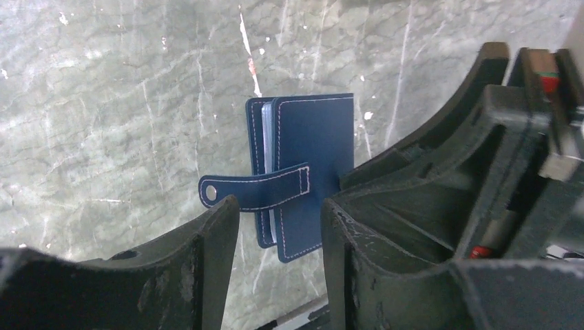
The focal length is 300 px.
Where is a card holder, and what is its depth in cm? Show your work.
Pixel: (284, 192)
Edge pixels: (255, 221), (331, 94)
Size in pixels = √((331 − 255)² + (221 − 94)²) = 148 px
Real size ≈ 9.7 cm
Depth = focal length × real size ÷ size in pixels = 300 × 9.7 ÷ 148 = 19.7 cm
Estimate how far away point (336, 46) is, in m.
0.214
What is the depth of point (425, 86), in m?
0.255
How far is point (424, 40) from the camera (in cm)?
24.6
